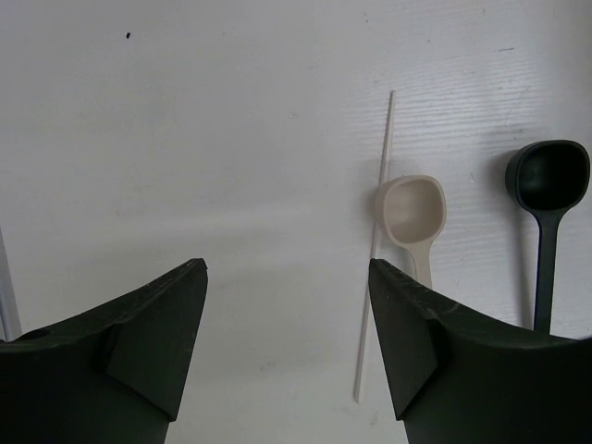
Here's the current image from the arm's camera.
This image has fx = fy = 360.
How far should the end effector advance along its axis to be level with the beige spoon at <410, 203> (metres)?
0.093 meters.

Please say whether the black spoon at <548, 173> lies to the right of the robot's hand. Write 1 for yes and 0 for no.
1

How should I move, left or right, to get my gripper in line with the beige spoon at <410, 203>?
Right.

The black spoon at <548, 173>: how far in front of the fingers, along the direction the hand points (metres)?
0.093 meters.

